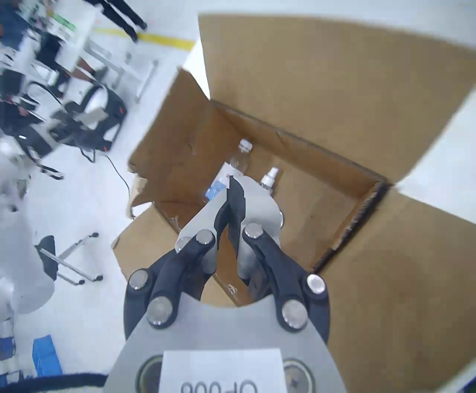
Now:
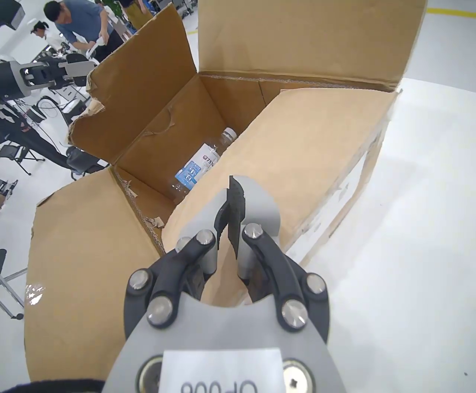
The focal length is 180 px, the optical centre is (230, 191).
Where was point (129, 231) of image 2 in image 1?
hidden
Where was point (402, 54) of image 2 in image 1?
[406, 163]
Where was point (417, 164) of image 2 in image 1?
[417, 178]
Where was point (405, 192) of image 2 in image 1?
hidden
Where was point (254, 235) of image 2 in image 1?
moved
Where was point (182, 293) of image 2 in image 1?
on the gripper
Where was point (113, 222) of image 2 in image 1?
hidden
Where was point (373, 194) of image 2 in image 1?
hidden
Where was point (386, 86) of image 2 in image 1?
[389, 176]
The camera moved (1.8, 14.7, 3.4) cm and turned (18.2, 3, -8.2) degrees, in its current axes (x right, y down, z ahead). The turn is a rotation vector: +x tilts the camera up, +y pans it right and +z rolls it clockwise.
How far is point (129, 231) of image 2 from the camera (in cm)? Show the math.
Same point in image 1: hidden, so can't triangulate
Depth by eye: about 18.7 cm
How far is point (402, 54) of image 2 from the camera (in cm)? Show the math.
Same point in image 1: (406, 163)
Lens distortion: too large to triangulate
Depth by eye: about 11.6 cm
